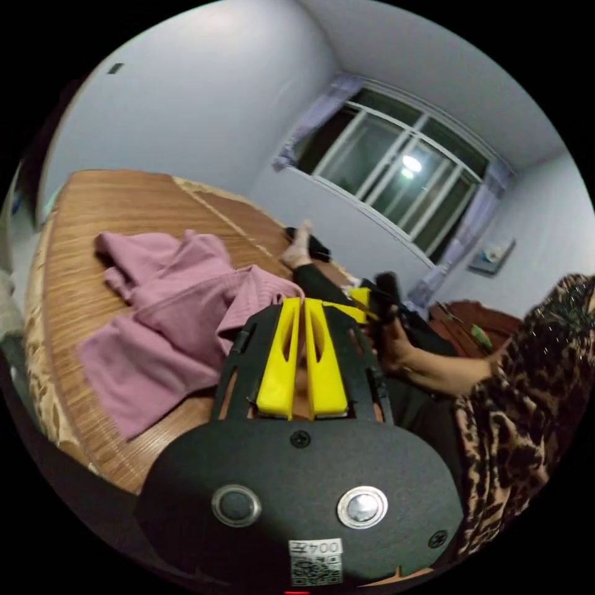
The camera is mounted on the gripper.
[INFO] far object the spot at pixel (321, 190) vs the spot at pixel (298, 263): The spot at pixel (321, 190)
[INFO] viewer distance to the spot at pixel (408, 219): 1.91 m
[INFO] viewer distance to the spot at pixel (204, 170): 1.47 m
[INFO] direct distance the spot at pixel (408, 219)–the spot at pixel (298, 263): 2.05 m
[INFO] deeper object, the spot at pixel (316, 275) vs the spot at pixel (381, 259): The spot at pixel (381, 259)
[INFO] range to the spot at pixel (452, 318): 1.14 m
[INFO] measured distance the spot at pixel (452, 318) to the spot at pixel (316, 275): 1.32 m
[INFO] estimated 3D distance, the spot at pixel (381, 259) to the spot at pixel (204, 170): 2.46 m
